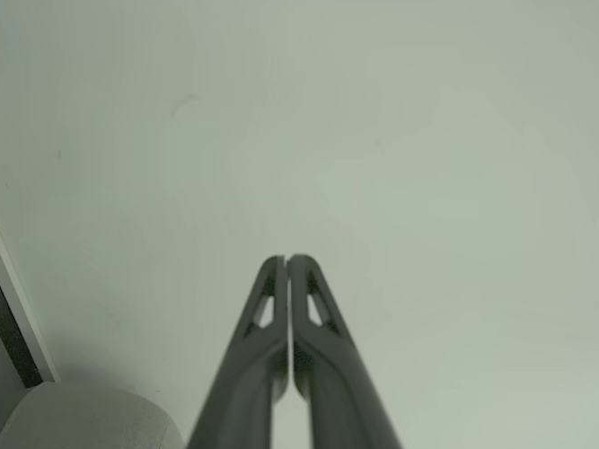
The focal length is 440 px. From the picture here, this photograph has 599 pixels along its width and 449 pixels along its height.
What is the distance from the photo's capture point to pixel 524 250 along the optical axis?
65.3 centimetres

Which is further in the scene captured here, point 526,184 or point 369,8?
point 526,184

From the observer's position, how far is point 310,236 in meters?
0.637

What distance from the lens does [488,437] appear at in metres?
0.858

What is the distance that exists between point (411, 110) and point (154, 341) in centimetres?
55.0

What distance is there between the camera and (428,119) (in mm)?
557

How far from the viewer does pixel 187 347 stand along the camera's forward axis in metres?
0.746

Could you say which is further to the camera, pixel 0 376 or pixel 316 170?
pixel 0 376

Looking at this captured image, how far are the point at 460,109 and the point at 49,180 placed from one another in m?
0.547

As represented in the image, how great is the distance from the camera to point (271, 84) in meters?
0.529

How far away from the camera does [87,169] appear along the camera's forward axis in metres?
0.577

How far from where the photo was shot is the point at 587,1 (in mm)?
492

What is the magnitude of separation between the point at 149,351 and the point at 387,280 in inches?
16.75

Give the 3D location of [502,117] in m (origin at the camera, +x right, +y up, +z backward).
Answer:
(0.252, 0.133, -0.557)

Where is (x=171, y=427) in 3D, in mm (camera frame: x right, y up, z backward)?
(-204, -327, -684)

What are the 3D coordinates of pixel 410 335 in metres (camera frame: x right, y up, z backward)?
(0.186, -0.185, -0.735)

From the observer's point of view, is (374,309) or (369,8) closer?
(369,8)

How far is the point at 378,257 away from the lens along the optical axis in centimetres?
65.7

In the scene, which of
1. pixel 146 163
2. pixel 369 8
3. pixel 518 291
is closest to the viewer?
pixel 369 8

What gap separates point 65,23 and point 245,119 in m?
0.231

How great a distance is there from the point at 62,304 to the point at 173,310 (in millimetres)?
184

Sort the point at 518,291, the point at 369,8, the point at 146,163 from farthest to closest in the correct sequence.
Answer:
the point at 518,291 > the point at 146,163 > the point at 369,8

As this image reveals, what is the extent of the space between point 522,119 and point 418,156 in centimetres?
13.2
